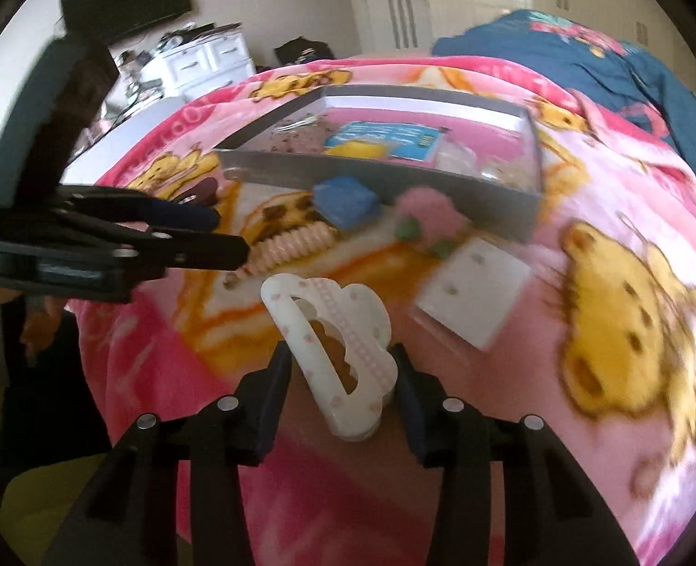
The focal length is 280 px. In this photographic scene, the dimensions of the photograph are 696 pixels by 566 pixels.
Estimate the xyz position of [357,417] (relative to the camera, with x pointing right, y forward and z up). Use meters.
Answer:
(0.003, 0.084, -0.043)

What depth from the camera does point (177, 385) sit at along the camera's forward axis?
130 mm

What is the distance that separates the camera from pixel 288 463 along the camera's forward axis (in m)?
0.10

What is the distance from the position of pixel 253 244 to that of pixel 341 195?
7.0 cm

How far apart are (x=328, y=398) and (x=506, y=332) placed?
93mm

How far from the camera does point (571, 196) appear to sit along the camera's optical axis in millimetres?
182

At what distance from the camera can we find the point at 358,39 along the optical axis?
2388 mm

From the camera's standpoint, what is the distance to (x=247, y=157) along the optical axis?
0.765 ft

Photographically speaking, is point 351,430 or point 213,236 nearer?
point 351,430

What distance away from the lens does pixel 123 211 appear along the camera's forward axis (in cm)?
13.4

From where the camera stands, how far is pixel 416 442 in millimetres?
70

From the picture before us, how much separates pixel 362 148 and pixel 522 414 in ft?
0.78

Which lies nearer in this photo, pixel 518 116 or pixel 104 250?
pixel 104 250

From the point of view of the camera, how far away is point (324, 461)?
99 millimetres

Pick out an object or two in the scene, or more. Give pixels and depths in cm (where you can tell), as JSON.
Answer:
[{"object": "white earring card", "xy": [475, 290], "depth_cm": 12.8}, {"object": "grey shallow box", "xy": [388, 180], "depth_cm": 18.3}, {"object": "pale pink spiral hair tie", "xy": [287, 245]}]

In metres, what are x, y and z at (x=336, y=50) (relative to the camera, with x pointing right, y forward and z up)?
(-0.105, 2.198, 2.421)

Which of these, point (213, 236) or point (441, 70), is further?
point (441, 70)

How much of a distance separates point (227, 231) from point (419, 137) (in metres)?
0.21
